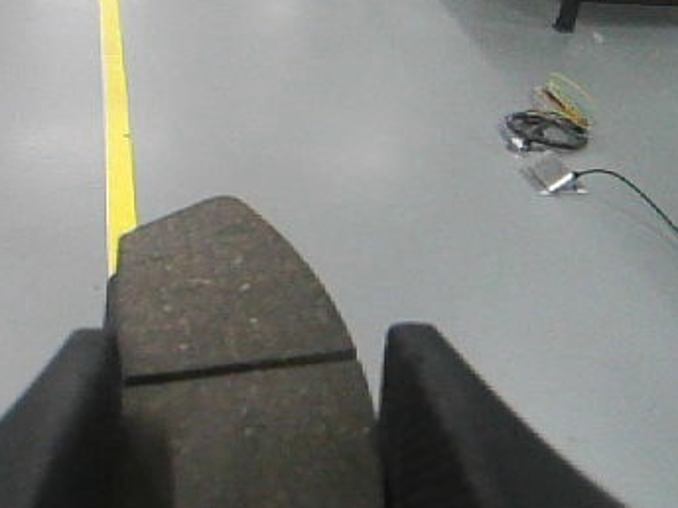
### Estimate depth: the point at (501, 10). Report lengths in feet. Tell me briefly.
Estimated at 9.9 feet.

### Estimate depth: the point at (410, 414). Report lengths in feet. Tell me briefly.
Estimated at 0.3 feet.

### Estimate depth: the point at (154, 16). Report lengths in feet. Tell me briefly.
Estimated at 8.6 feet.

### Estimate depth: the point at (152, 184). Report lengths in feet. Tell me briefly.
Estimated at 6.4 feet.

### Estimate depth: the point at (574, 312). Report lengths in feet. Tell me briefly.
Estimated at 6.0 feet.

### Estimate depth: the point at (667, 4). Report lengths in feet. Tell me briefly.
Estimated at 9.8 feet.

